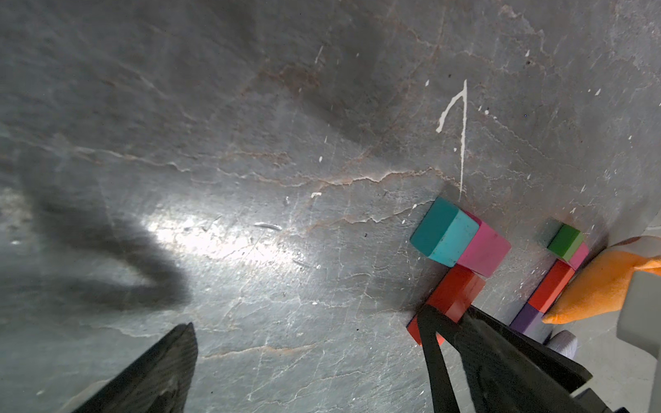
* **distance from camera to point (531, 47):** 137 mm
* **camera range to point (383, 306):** 177 mm
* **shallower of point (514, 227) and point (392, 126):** Point (392, 126)
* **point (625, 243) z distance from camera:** 420 mm
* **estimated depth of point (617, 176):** 315 mm
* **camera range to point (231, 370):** 133 mm
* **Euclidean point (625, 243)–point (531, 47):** 458 mm
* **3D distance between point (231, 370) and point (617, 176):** 426 mm
